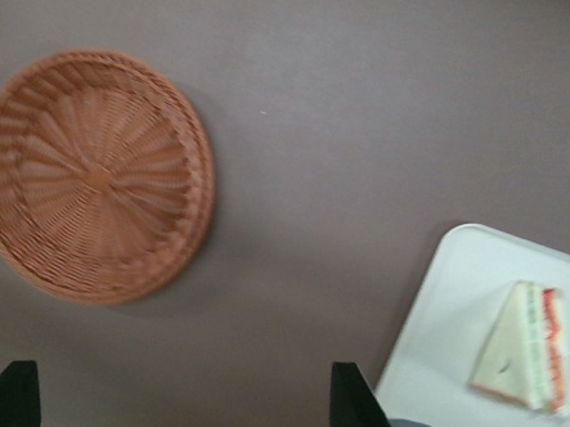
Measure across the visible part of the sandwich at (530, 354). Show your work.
Real size ≈ 14.4 cm
Edge pixels: (515, 404), (552, 289)
Apparent size = √((552 - 515)² + (404 - 289)²) = 121 px
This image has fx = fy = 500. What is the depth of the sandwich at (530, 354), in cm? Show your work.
Depth = focal length × real size / apparent size = 500 × 14.4 / 121 = 59.5 cm
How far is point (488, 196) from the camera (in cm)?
56.3
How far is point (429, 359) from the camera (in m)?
0.595
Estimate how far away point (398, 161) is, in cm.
57.1
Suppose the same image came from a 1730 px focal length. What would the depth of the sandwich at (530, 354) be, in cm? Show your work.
Depth = focal length × real size / apparent size = 1730 × 14.4 / 121 = 205.9 cm
